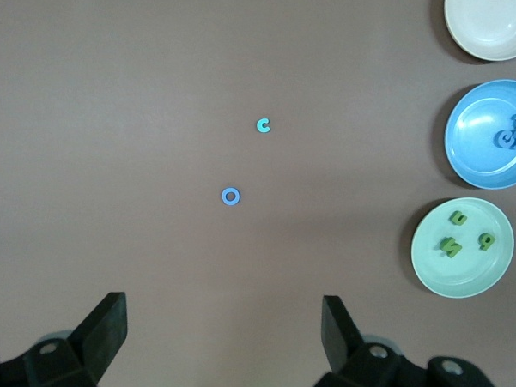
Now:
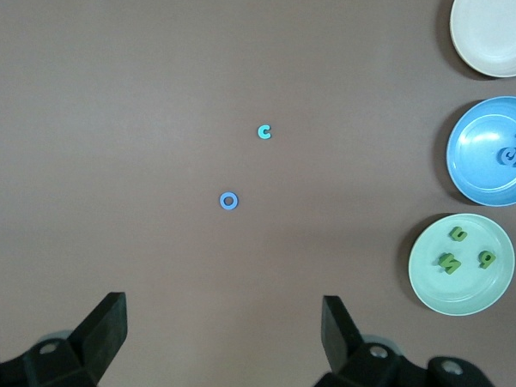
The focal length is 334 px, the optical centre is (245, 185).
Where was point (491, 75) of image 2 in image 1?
[486, 58]
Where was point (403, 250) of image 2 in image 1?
[406, 237]
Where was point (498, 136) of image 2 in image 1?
[494, 120]
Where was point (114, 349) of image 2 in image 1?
on the gripper
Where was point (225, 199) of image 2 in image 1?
[227, 195]
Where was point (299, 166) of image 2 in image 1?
[299, 158]
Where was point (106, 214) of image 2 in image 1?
[108, 215]
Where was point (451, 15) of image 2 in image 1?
[445, 0]
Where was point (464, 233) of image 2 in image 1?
[464, 217]
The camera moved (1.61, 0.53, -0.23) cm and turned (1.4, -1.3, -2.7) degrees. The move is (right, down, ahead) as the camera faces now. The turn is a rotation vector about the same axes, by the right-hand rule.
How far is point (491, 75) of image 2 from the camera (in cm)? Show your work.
Same point in image 1: (486, 58)
Lens distortion: small
Corrected for the turn = (486, 58) rotated by (-1.4, 1.3, 2.7) degrees = (501, 77)
Shift in x = 501 - 491 = 10 px
Pixels from centre = 501 - 245 = 256 px
Depth = (focal length · move right - pixels from centre · move ahead) / shift = (334 · 1.61 - 256 · (-0.23)) / 10 = (537.74 - (-58.88)) / 10 = 596.62 / 10 = 59.7 cm
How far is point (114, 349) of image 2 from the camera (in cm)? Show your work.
Same point in image 1: it moves with the camera, so can't triangulate
Depth by eye ≈ 13.8 cm
